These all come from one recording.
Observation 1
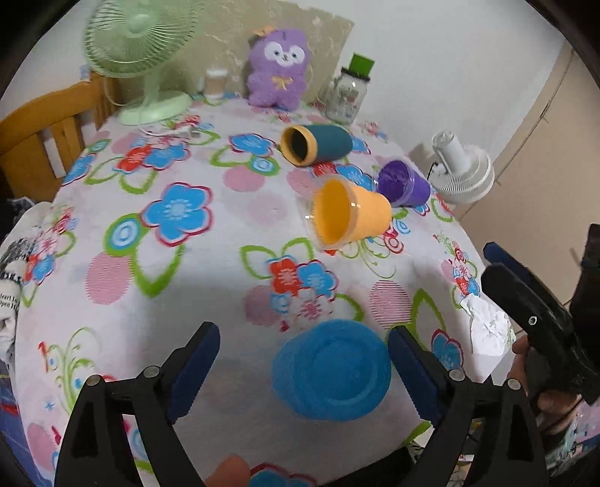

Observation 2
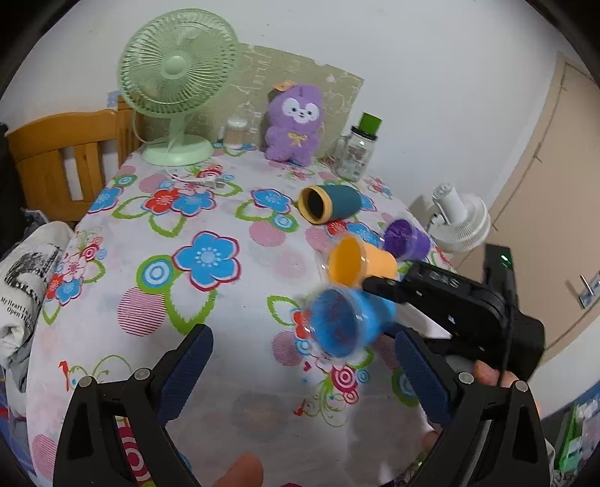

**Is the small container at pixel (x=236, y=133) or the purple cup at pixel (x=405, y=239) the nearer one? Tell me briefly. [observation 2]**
Pretty sure it's the purple cup.

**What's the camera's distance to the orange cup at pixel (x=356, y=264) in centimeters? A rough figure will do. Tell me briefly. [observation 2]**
I'd say 27 centimetres.

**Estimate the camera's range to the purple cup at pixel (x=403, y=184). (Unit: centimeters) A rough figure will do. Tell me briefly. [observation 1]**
The purple cup at pixel (x=403, y=184) sits about 29 centimetres away.

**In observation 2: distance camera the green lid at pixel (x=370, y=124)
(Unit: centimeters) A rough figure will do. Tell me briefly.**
Somewhere near 47 centimetres.

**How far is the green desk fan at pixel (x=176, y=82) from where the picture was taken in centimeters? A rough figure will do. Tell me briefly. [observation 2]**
Roughly 25 centimetres from the viewpoint.

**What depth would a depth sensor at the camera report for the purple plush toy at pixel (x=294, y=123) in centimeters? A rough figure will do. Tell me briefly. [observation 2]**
It's 47 centimetres away.

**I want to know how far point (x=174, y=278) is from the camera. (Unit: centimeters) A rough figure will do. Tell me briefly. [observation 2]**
About 23 centimetres.

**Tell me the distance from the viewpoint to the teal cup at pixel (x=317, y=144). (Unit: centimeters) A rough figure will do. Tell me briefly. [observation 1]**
It's roughly 29 centimetres from the lens.

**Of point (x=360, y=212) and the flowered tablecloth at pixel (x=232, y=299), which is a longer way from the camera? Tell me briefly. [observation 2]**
That's point (x=360, y=212).

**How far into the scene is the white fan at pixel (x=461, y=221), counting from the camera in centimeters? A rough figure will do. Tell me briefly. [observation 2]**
Depth: 72 centimetres.

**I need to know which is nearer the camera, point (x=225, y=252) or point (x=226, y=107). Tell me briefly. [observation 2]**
Point (x=225, y=252) is closest.

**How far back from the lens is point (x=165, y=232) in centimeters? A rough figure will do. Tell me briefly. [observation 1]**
Looks like 21 centimetres.

